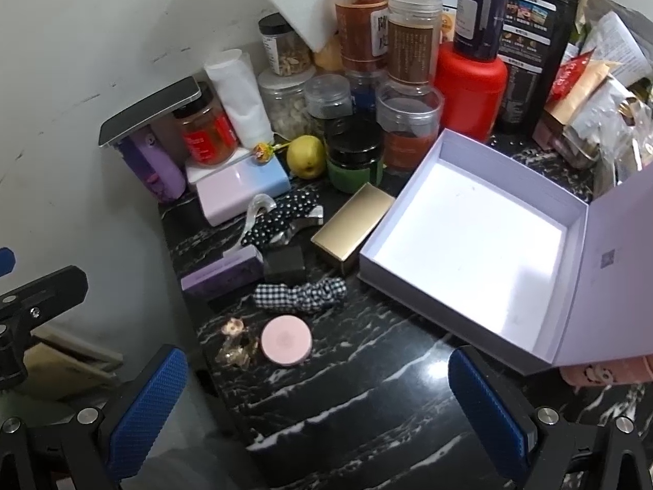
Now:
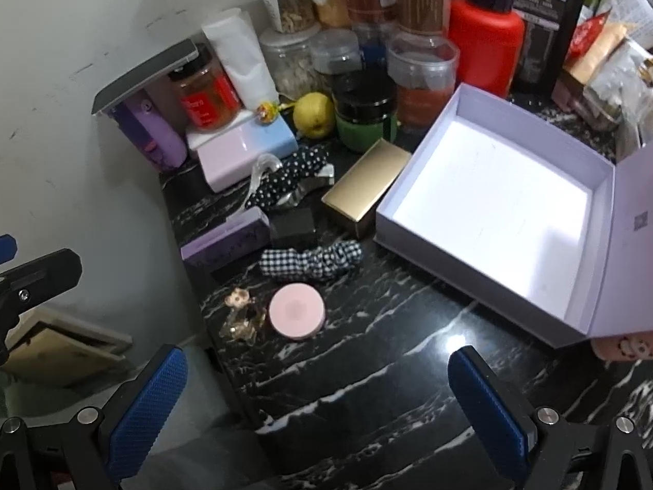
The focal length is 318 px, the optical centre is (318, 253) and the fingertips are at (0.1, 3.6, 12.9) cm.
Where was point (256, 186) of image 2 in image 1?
[251, 225]
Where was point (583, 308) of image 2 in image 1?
[551, 339]
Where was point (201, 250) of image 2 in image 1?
[200, 282]
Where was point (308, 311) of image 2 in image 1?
[296, 341]
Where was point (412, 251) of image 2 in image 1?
[392, 289]
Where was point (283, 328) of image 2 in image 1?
[274, 356]
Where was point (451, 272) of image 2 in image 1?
[427, 308]
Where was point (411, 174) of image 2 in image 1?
[394, 217]
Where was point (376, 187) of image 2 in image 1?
[361, 228]
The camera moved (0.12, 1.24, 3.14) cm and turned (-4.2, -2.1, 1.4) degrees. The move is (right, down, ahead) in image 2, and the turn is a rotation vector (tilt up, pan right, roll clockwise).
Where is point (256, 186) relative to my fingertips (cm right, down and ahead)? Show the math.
Match in image 1: (251, 225)
Lens distortion: small
With the camera's turn undone = (251, 225) rotated by (4.2, 2.1, -1.4) degrees = (262, 203)
Parallax in y = 203 - 186 = 17 px
Pixels from centre = 203 - 253 = -50 px
Depth = (focal length * move down - pixels from centre * move ahead) / parallax = (318 * 1.24 - (-50) * 3.14) / 17 = (394.32 - (-157)) / 17 = 551.32 / 17 = 32.4 cm
Right of the camera: about -6.5 cm
Down from the camera: about -6.9 cm
From the fingertips = (right, down, depth) - fingertips = (-6.5, -6.9, 32.4) - (0.1, 3.6, 12.9) = (-6.6, -10.5, 19.5) cm
Is that point where the fingertips would close? no
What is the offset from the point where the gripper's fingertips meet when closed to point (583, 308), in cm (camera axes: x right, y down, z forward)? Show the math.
Match in image 1: (551, 339)
Lens distortion: too large to triangulate
Depth: about 21.4 cm
Right of the camera: about 24.4 cm
Down from the camera: about 5.1 cm
From the fingertips = (right, down, depth) - fingertips = (24.4, 5.1, 21.4) - (0.1, 3.6, 12.9) = (24.3, 1.5, 8.5) cm
Is that point where the fingertips would close? no
